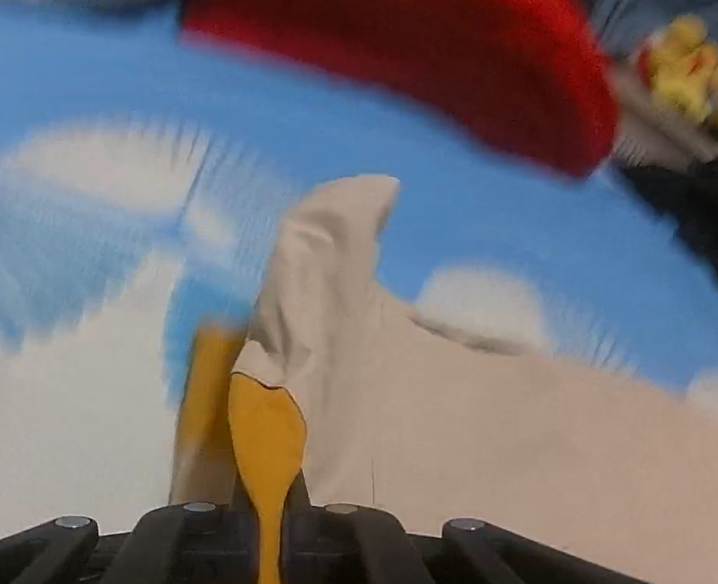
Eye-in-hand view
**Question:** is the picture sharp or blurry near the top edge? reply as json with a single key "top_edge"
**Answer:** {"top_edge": "blurry"}

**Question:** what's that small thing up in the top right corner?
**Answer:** a yellow toy-like figure with some red

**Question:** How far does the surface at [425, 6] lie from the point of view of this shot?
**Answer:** About 60.2 centimeters

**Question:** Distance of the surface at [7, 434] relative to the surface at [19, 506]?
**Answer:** About 3.5 centimeters

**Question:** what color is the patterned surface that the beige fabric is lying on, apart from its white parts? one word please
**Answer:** blue

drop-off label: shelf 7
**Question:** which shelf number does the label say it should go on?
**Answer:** shelf 7

